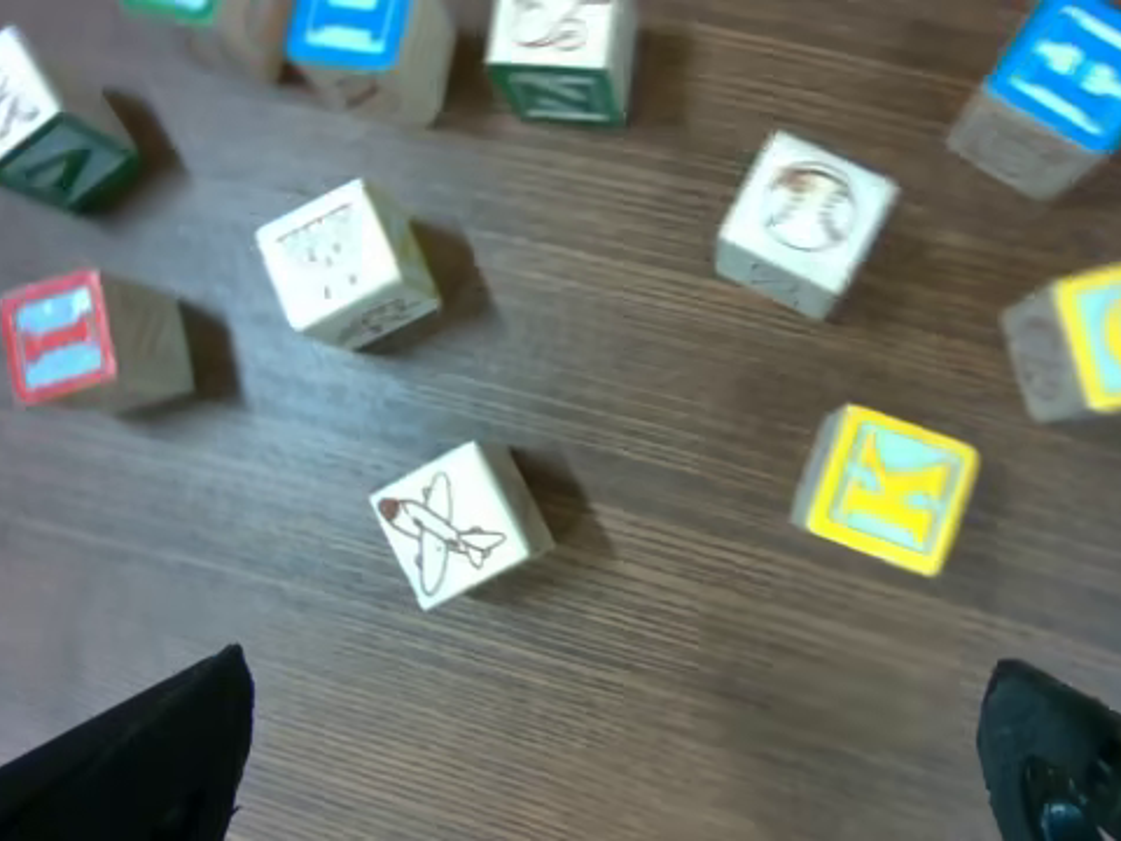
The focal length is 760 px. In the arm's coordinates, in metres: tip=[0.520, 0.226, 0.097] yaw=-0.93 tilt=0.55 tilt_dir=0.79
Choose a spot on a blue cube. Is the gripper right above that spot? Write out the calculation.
Blue cube: pixel (1068, 85)
Going straight down, the gripper lands at: (653, 595)
Error right in the image ~ 0.094 m
Error up in the image ~ 0.118 m
Image right, in the arm's axes = (cos(yaw), sin(yaw)) = (cos(-0.93), sin(-0.93)) = (0.598, -0.802)
Image up, in the arm's axes = (-sin(yaw), cos(yaw)) = (0.802, 0.598)
Move = error right * image right + error up * image up = 0.094 * (0.598, -0.802) + 0.118 * (0.802, 0.598) = (0.151, -0.005) m
Goal = tip + move = (0.520, 0.226) + (0.151, -0.005) = (0.671, 0.221) m
Length of the move = sqrt(0.151**2 + (-0.005)**2) = 0.151 m
Lined up (within 0.02 m)? 0.151 >= 0.02, so no
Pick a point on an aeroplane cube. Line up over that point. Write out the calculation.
Aeroplane cube: pixel (461, 526)
Going straight down, the gripper lands at: (653, 595)
Error right in the image ~ -0.043 m
Error up in the image ~ 0.019 m
Image right, in the arm's axes = (cos(yaw), sin(yaw)) = (cos(-0.93), sin(-0.93)) = (0.598, -0.802)
Image up, in the arm's axes = (-sin(yaw), cos(yaw)) = (0.802, 0.598)
Move = error right * image right + error up * image up = -0.043 * (0.598, -0.802) + 0.019 * (0.802, 0.598) = (-0.010, 0.046) m
Goal = tip + move = (0.520, 0.226) + (-0.010, 0.046) = (0.510, 0.272) m
Length of the move = sqrt((-0.010)**2 + 0.046**2) = 0.047 m
Lined up already (within 0.02 m)? 0.047 >= 0.02, so no
